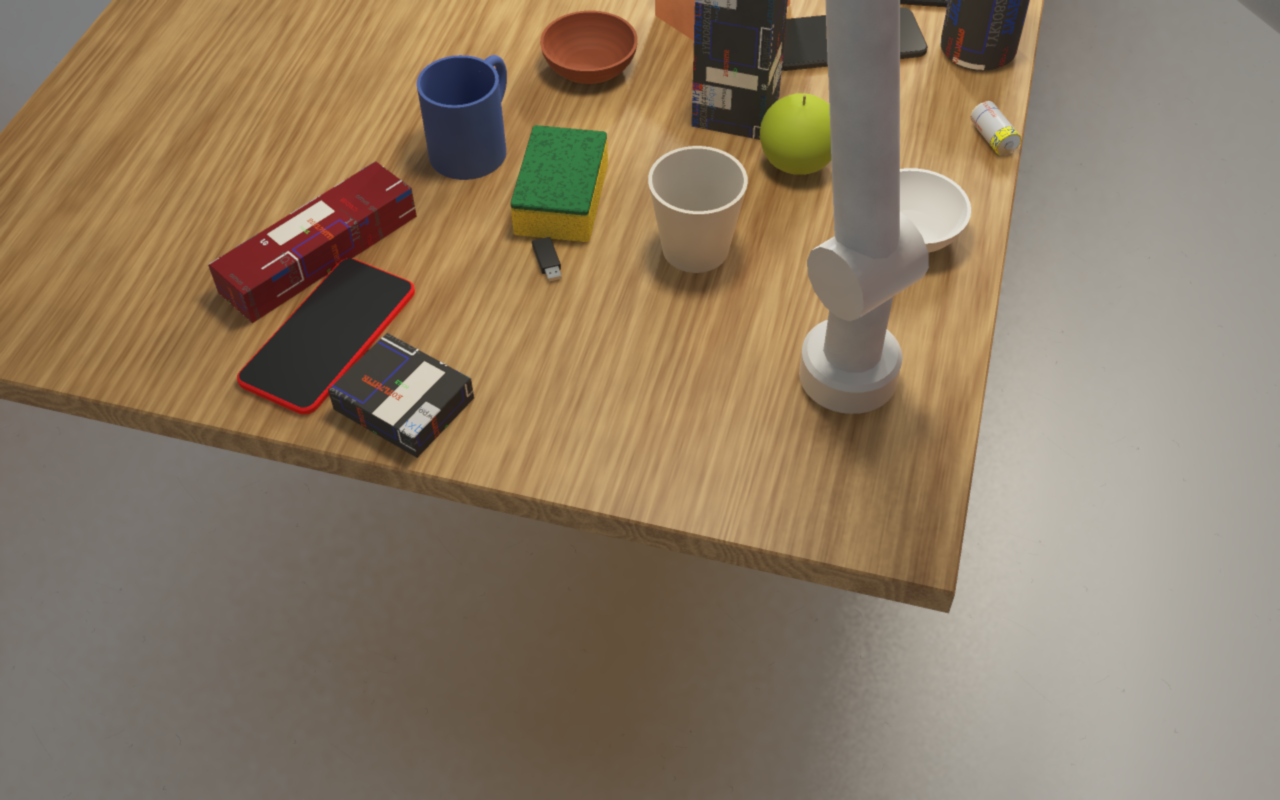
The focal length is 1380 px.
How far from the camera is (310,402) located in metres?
1.107

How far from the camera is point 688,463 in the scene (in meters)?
1.076

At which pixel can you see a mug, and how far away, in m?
[466,127], 1.232 m

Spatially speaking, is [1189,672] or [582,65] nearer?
[582,65]

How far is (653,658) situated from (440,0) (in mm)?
793

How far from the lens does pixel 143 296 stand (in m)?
1.191

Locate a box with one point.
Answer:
[312,241]

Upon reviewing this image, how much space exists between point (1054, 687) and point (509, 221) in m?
0.877

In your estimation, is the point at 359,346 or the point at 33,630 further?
the point at 33,630

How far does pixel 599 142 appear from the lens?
1.251 metres

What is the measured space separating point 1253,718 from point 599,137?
102.8 cm

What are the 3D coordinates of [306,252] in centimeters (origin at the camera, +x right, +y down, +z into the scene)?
(-28.3, -12.5, 117.1)

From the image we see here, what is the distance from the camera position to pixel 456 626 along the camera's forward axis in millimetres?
1688

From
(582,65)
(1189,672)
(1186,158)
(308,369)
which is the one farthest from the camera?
(1186,158)

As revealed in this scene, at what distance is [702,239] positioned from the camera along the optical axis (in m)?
1.162

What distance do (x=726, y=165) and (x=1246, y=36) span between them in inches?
63.72

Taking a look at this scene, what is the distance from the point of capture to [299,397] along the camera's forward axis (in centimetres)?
111.0

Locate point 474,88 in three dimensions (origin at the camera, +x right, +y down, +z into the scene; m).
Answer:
(-0.154, -0.290, 1.283)

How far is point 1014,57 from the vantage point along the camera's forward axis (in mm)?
1374
